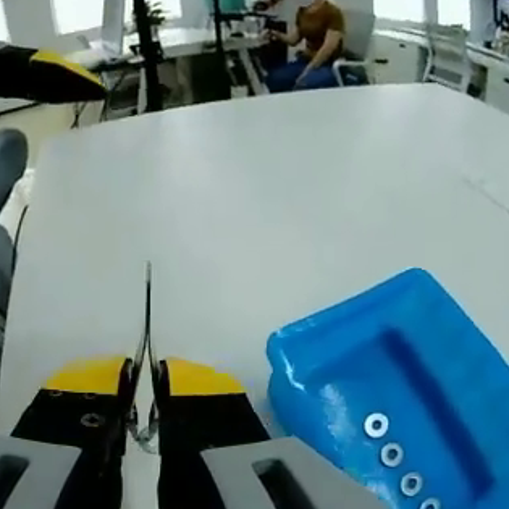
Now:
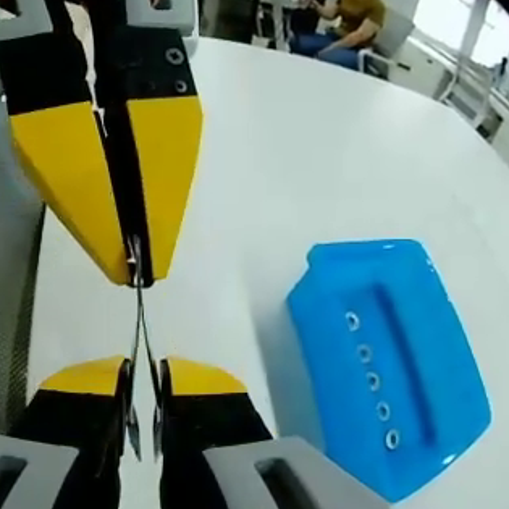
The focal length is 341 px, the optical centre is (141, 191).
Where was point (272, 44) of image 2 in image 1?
[250, 90]
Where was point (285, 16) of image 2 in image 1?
[253, 58]
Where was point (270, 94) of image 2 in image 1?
[237, 148]
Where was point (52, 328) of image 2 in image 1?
hidden
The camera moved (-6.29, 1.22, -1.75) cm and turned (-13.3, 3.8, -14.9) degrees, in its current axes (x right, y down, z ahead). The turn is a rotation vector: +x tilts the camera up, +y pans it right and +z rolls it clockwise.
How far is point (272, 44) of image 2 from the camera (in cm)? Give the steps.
In image 1: (250, 90)
Lens distortion: too large to triangulate
Depth ≈ 206.3 cm
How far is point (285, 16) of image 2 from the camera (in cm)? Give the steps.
In image 1: (253, 58)
Lens distortion: too large to triangulate
Depth ≈ 185.6 cm
